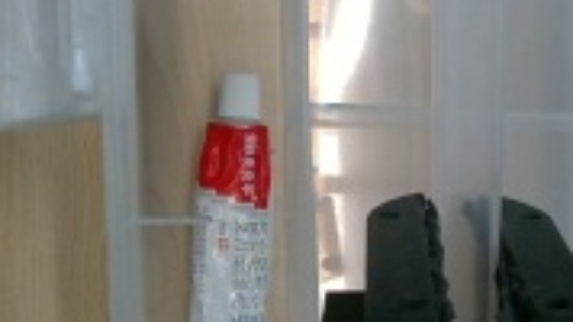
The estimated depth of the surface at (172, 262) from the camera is 0.250 meters.
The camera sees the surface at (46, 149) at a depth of 0.256 meters.
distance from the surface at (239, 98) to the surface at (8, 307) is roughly 0.106 meters
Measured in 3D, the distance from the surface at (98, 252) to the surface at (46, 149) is 0.040 meters.
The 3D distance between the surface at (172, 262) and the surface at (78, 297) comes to 0.036 meters.
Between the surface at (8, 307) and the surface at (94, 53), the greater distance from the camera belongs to the surface at (8, 307).
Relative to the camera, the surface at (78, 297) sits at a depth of 0.256 meters.
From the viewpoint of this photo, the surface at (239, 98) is 0.248 meters away.
